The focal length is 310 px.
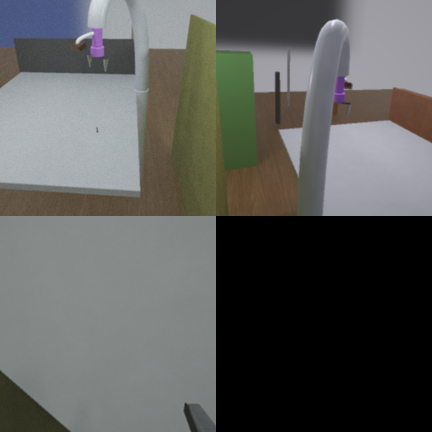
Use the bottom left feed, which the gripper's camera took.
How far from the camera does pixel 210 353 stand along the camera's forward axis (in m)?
0.399

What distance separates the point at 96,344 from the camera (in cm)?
39.0

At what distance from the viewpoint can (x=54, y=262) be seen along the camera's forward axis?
345 millimetres

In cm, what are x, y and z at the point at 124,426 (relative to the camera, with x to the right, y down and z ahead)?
(2.4, 15.1, 44.8)

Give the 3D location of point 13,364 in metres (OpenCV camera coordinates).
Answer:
(-0.125, 0.054, 0.400)

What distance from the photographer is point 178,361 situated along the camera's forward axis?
403 millimetres

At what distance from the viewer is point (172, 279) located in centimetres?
35.7

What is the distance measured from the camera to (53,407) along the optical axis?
431 mm

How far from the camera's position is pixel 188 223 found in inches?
13.01

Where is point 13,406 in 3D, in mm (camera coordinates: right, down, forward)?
(-279, 243, 893)

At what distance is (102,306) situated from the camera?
0.369 m

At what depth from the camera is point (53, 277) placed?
0.352 meters
